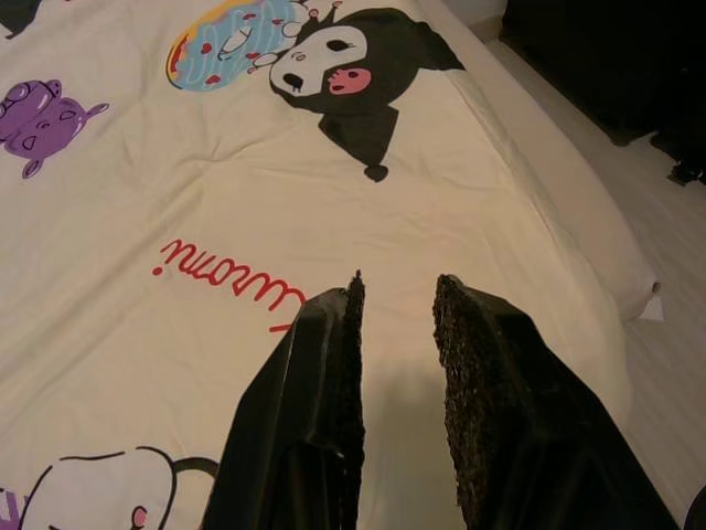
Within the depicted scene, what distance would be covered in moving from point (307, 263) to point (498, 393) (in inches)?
8.39

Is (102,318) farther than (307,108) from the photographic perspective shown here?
No

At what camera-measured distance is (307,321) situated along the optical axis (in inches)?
3.22

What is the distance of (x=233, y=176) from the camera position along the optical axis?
0.319 meters

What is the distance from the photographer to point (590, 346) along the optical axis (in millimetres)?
250

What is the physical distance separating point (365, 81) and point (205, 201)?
0.151 metres

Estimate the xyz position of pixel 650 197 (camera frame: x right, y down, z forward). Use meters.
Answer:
(0.553, -0.118, 0.823)

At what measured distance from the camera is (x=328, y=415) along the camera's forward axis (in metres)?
0.064

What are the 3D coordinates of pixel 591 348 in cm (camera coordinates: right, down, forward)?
(13.5, 4.9, 25.0)

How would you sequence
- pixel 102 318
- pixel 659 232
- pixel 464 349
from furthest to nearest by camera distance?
pixel 659 232, pixel 102 318, pixel 464 349

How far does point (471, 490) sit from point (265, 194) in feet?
0.839

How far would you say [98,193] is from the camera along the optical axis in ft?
1.063

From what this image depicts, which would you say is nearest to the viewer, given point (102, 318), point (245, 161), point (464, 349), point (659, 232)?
point (464, 349)

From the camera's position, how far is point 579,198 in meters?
0.332

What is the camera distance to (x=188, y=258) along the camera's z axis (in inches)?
11.38

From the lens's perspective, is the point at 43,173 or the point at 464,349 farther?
the point at 43,173

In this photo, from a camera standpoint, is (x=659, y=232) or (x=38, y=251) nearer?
(x=38, y=251)

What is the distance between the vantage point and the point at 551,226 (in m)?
0.269

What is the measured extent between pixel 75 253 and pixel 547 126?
14.68 inches

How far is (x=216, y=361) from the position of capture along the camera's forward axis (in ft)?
0.831

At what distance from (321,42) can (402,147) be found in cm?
13.3

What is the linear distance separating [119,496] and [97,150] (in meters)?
0.250

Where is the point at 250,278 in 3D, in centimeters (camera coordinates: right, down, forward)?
(-6.2, 1.1, 27.6)
